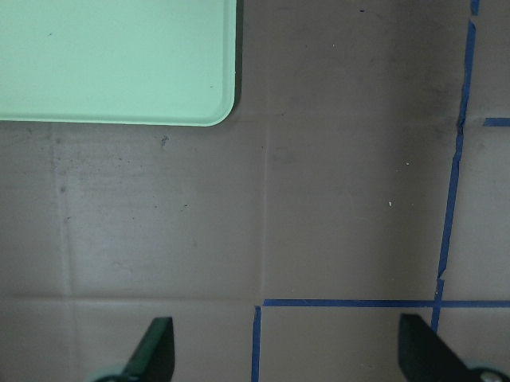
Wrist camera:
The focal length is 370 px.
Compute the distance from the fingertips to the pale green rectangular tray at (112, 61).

It measures 0.368m.

